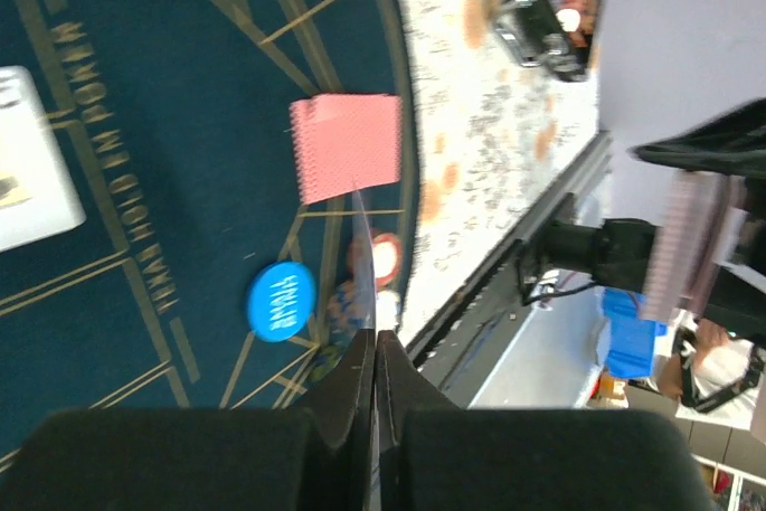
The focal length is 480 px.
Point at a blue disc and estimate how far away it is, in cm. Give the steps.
Position in the image: (280, 308)
Endpoints: (281, 263), (281, 340)
Apparent span = 340 − 263 = 77 px
True span ≈ 5.0 cm
Depth = focal length × true span / apparent span = 480 × 5.0 / 77 = 31.2 cm
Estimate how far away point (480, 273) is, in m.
0.54
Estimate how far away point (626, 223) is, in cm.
59.2
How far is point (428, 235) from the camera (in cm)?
43.7
